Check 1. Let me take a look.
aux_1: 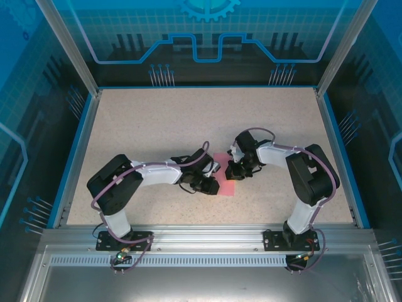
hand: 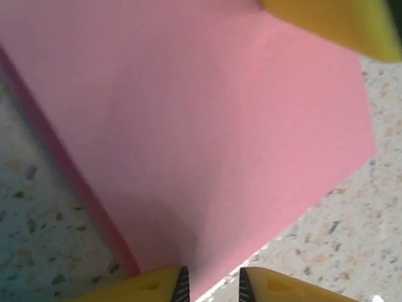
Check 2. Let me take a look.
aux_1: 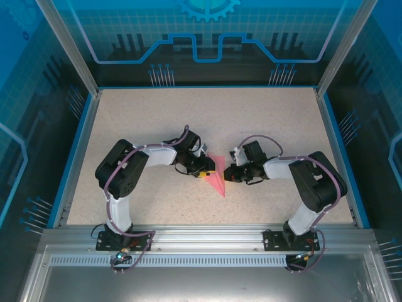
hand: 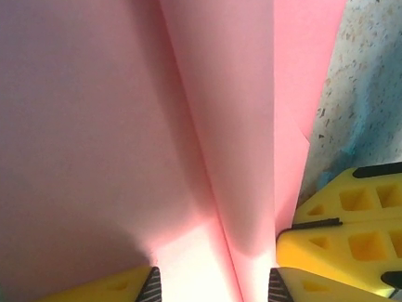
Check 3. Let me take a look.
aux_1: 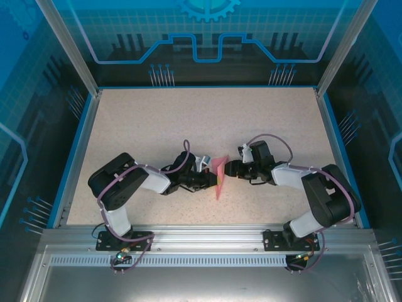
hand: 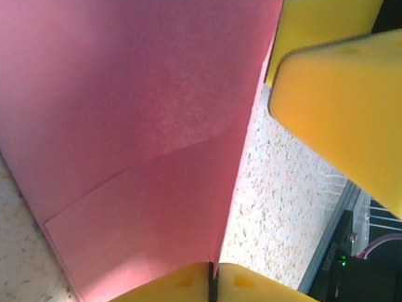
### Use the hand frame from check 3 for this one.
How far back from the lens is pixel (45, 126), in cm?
8

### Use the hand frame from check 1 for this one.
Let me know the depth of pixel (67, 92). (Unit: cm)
7

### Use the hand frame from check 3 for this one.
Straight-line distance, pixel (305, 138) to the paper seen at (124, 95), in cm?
5

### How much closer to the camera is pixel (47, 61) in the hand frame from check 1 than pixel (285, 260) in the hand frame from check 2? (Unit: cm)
6

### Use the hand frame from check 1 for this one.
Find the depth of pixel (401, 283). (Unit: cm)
16

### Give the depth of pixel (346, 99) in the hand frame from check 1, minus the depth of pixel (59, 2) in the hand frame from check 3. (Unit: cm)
4

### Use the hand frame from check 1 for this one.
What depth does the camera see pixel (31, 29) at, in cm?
7

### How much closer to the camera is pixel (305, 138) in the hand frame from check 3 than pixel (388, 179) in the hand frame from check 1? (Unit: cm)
6

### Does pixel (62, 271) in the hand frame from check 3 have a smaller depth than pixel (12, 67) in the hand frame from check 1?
No

